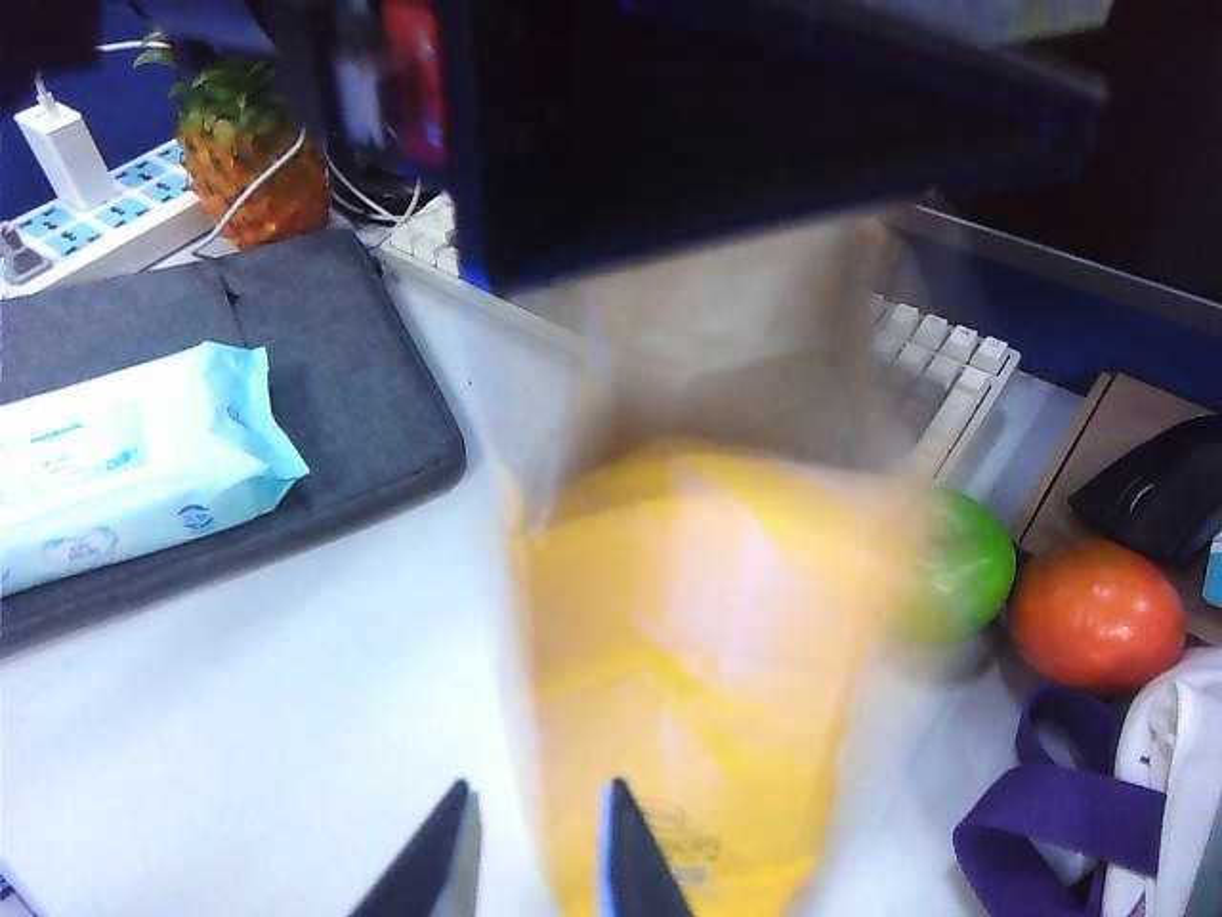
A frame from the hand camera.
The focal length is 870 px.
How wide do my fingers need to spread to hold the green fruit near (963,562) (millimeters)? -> 47
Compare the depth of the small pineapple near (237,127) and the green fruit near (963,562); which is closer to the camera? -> green fruit
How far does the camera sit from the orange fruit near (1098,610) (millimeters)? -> 402
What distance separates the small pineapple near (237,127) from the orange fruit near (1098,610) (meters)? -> 0.617
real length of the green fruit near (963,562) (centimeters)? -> 7.2
